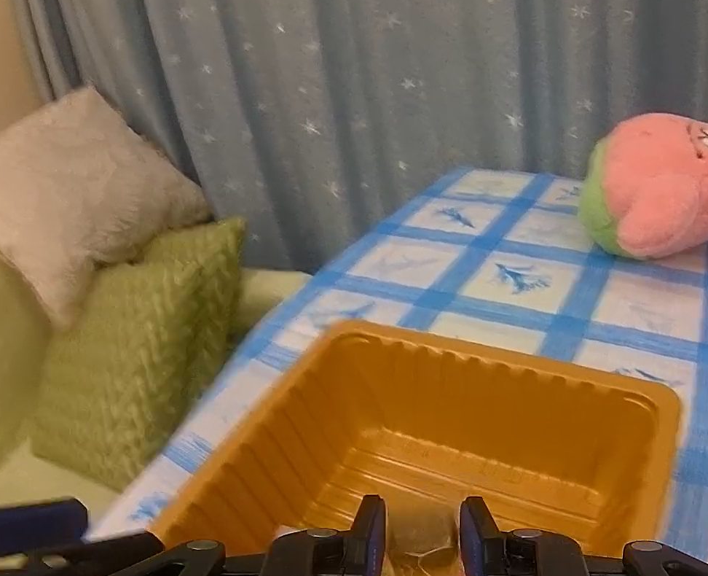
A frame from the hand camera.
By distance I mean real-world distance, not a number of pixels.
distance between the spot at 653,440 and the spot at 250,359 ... 12.4 in
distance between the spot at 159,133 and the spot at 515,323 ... 38.5 in
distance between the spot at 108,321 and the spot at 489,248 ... 24.6 in
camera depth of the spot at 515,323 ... 16.4 in
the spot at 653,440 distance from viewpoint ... 8.6 in
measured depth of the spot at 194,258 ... 35.5 in
